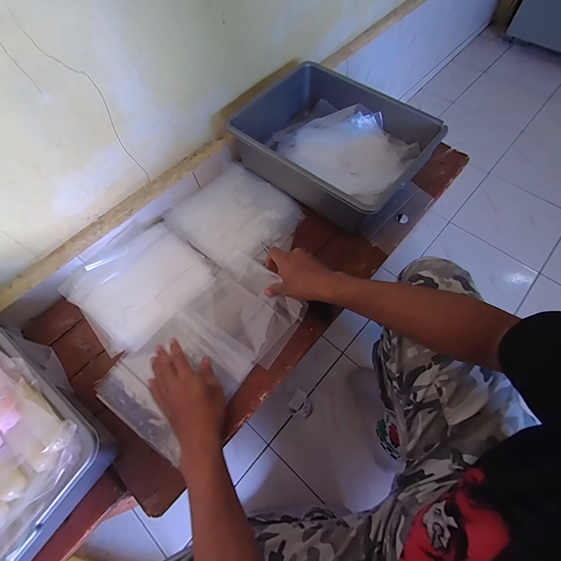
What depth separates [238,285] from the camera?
59.9 centimetres

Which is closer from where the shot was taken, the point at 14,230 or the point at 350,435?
the point at 14,230

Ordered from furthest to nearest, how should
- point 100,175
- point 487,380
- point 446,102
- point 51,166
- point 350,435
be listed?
point 446,102 > point 350,435 > point 100,175 > point 51,166 > point 487,380

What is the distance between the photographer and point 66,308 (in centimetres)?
59.0

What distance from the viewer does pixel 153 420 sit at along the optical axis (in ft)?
1.645

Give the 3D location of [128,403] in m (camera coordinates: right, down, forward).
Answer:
(-0.260, 0.211, 0.514)

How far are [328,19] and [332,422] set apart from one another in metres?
1.048

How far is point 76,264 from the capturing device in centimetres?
59.8

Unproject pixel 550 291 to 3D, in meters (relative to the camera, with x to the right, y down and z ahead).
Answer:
(0.831, 0.035, 0.925)

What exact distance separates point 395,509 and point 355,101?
2.720 ft

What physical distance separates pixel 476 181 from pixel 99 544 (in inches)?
60.41

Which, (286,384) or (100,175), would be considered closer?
(100,175)

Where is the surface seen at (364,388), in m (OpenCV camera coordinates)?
(0.217, 0.276, 0.771)

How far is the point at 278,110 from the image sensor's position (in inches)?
29.56

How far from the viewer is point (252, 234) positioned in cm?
65.9

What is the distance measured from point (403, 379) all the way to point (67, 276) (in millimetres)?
660

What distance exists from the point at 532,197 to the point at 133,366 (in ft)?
4.250

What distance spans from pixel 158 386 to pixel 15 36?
522 mm

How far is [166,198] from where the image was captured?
0.673m

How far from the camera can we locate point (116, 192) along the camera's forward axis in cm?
63.1

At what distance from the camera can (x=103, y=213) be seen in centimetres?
63.3

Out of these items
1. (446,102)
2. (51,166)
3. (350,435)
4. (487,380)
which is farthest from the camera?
(446,102)

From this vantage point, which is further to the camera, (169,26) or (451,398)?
(169,26)
